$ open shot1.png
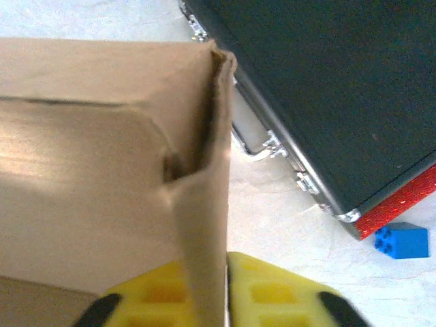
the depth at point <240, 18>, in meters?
around 0.246 meters
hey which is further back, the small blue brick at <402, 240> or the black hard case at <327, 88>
the small blue brick
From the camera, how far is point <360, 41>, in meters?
around 0.248 meters
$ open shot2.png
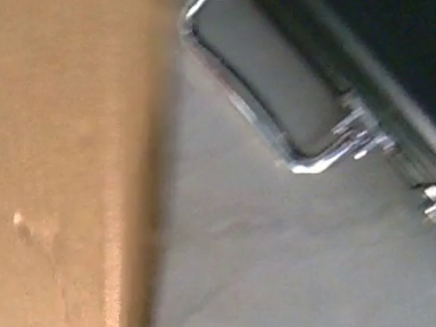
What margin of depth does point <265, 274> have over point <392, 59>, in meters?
around 0.049 meters
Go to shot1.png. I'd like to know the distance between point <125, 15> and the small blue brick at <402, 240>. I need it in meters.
around 0.402 meters
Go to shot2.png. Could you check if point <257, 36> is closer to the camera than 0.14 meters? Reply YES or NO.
NO
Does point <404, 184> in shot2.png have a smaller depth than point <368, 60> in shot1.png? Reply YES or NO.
NO
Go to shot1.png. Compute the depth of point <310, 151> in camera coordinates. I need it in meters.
around 0.253 meters
